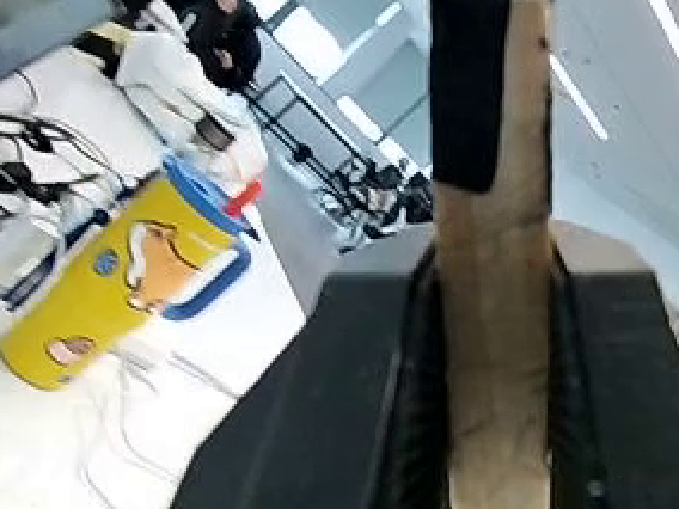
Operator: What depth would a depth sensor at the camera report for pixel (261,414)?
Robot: Roughly 6.7 centimeters.
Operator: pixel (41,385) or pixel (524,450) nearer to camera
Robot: The closer one is pixel (524,450).
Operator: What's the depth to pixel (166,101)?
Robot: 164.5 centimeters.
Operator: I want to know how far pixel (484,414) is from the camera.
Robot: Its depth is about 8.4 centimeters.
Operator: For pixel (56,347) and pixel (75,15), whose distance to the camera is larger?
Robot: Farther: pixel (75,15)
